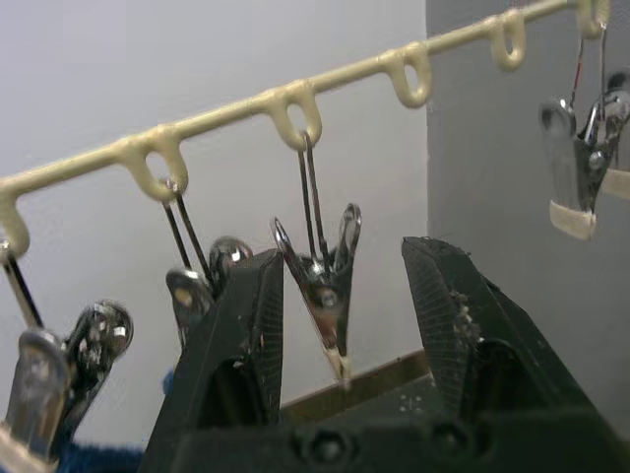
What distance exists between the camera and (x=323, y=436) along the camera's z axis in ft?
0.183

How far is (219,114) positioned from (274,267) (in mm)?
87

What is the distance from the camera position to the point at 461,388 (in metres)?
0.069

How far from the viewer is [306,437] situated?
0.183 feet

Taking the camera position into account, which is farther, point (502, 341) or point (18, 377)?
point (18, 377)

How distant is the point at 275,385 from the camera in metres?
0.077

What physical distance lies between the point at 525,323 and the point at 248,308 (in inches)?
1.99

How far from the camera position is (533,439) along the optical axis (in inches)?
2.03

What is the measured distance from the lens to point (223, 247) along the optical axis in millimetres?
116

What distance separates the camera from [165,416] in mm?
62

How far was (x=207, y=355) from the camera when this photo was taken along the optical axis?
0.067 m

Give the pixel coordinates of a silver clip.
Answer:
(322,286)

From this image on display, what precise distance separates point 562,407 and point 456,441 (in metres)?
0.020

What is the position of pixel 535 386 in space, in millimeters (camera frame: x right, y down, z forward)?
(35, 24, 61)

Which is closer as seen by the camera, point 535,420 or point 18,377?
point 535,420

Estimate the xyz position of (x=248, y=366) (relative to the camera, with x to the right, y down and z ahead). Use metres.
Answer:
(-0.012, 0.022, 0.066)
